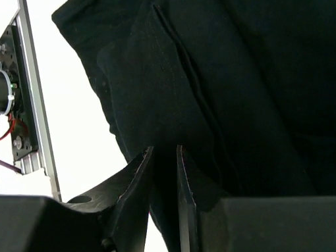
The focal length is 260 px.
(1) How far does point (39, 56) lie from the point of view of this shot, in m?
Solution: 0.343m
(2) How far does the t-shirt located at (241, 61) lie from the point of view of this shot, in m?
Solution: 0.124m
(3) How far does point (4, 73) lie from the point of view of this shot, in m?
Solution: 0.373m
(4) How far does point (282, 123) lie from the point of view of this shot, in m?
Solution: 0.118m
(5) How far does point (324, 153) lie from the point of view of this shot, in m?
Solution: 0.114m
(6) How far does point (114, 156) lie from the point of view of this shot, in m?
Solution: 0.244m
